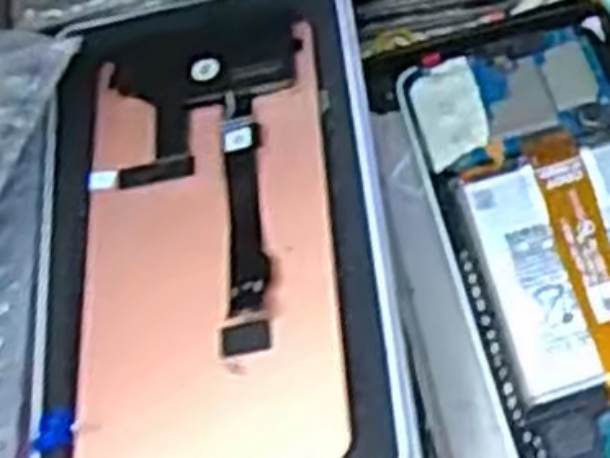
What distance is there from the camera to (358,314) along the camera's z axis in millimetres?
322

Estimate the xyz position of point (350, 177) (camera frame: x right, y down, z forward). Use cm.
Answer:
(1.4, -1.5, 34.5)

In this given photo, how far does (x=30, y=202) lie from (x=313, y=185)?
8.5cm

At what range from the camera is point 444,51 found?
0.410m

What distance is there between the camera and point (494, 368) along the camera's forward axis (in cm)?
35.1

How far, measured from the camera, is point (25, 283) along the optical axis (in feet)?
1.160

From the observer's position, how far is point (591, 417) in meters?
0.335

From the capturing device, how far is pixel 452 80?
1.314 feet

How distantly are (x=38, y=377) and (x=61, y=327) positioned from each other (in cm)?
1.5

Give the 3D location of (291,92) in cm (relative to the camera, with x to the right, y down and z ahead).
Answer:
(-0.4, -4.4, 37.2)

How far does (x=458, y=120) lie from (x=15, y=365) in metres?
0.159

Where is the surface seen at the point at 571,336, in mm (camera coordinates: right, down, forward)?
(82, 34, 347)

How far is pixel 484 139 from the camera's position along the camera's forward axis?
1.266 ft

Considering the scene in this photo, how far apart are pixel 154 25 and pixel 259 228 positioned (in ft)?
0.307

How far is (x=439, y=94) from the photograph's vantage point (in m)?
0.399

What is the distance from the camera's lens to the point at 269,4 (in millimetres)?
390

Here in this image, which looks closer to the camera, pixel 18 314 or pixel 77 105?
pixel 18 314

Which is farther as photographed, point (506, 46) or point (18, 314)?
point (506, 46)

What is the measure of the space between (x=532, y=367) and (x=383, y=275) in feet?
0.188
